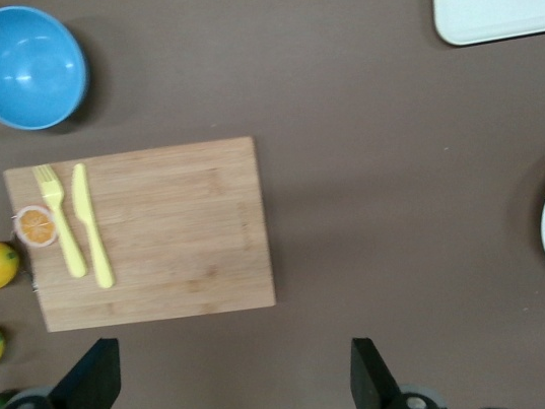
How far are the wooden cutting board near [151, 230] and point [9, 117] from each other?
About 21.8 cm.

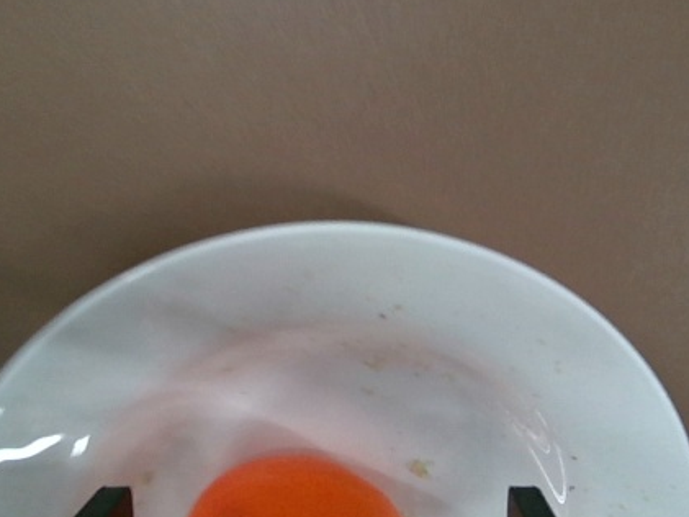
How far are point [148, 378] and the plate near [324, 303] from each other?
About 5.5 cm.

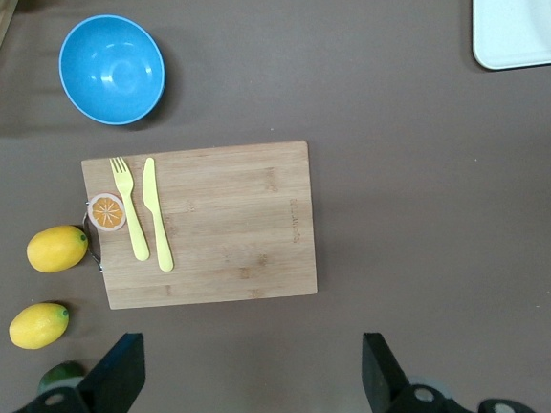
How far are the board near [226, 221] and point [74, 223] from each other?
About 23.8 cm.

